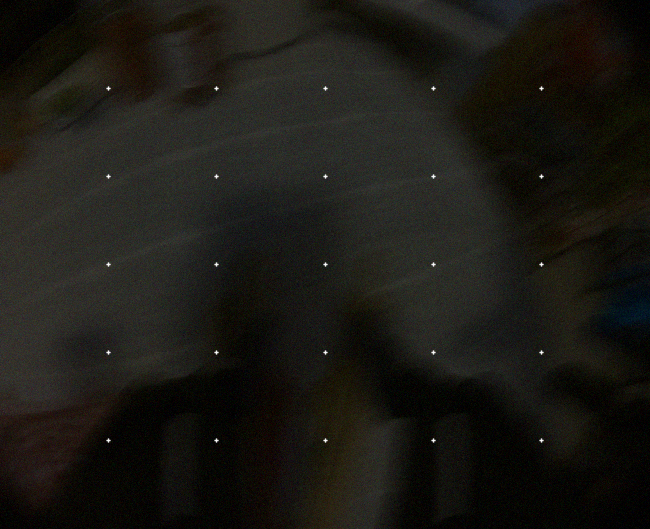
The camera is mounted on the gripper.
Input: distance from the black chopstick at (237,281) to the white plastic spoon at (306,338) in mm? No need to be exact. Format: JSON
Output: {"estimate_mm": 53}
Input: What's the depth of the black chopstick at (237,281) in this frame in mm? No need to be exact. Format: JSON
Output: {"estimate_mm": 142}
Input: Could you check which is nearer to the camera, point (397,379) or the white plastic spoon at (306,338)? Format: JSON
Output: {"estimate": "point (397,379)"}
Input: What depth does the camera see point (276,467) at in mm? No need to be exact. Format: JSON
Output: {"estimate_mm": 103}
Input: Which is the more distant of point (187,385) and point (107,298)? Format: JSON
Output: {"estimate": "point (107,298)"}
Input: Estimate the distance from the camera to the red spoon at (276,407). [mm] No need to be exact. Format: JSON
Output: {"estimate_mm": 120}
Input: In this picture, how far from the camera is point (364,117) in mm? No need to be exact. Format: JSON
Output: {"estimate_mm": 193}
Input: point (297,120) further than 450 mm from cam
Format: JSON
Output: {"estimate": false}
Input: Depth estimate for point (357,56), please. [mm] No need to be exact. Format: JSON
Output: {"estimate_mm": 225}
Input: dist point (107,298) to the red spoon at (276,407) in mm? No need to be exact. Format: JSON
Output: {"estimate_mm": 134}
